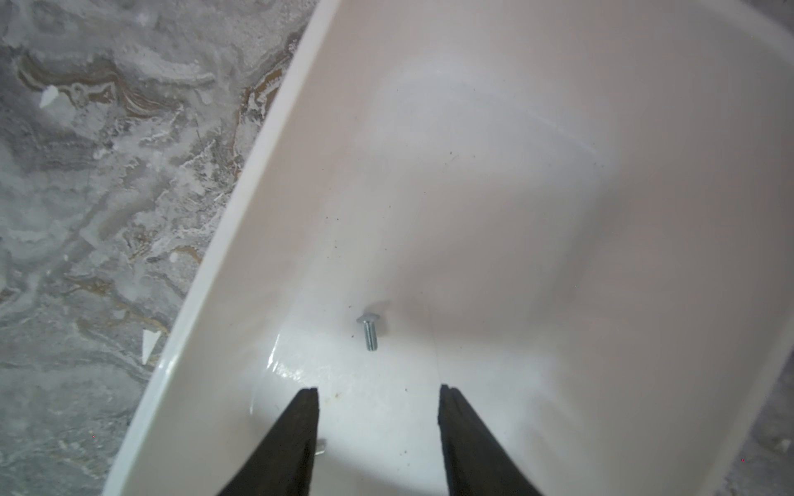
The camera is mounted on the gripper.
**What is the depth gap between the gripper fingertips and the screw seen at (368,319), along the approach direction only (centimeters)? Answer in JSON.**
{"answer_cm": 5.3}

